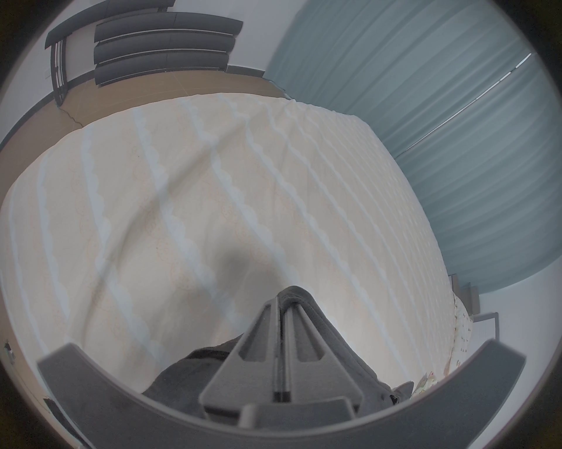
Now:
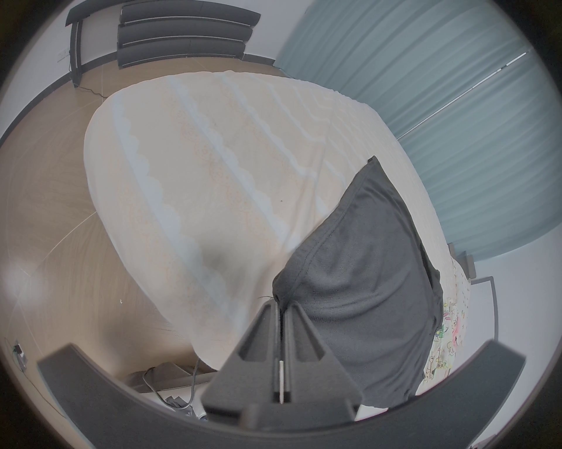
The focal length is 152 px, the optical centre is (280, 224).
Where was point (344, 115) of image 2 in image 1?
[277, 137]
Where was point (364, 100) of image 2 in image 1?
[357, 112]
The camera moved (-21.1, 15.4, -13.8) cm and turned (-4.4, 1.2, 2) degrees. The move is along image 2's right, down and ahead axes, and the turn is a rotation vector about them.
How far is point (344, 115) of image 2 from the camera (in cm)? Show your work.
Same point in image 1: (277, 137)
Lens distortion: too large to triangulate
Estimated depth ≈ 37.7 cm
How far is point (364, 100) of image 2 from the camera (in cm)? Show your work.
Same point in image 1: (357, 112)
Lens distortion: too large to triangulate
Estimated depth ≈ 108.1 cm
